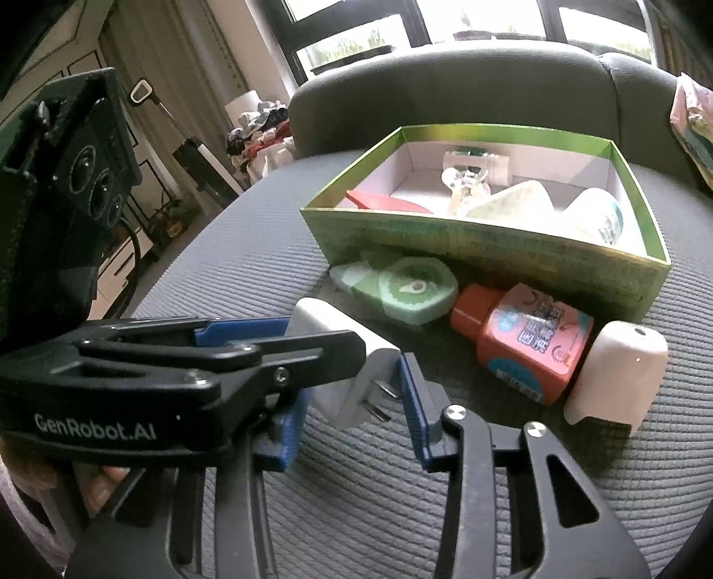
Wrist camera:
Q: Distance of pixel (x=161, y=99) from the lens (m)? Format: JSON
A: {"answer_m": 1.147}
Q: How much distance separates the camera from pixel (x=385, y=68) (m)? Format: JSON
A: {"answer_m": 0.434}
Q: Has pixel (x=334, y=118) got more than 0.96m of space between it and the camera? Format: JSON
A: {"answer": false}
